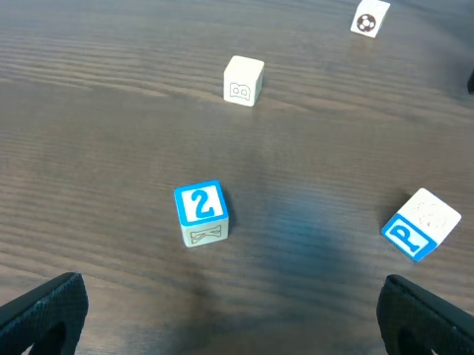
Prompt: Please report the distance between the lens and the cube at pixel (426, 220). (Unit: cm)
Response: 20.0 cm.

